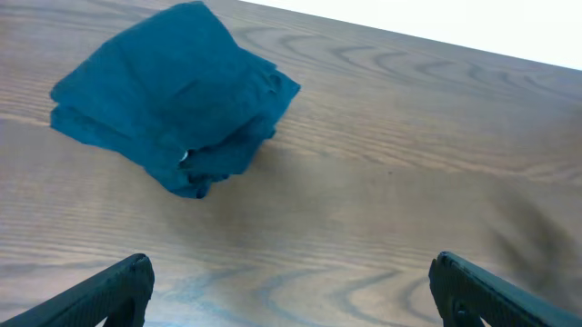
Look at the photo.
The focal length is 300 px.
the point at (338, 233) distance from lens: 17.7 inches
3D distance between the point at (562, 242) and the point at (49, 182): 33.0 inches
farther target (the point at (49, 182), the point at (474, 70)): the point at (474, 70)
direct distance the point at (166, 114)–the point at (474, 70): 26.6 inches
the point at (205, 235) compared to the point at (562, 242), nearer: the point at (205, 235)
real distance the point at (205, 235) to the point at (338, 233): 7.7 inches
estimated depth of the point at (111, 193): 15.9 inches
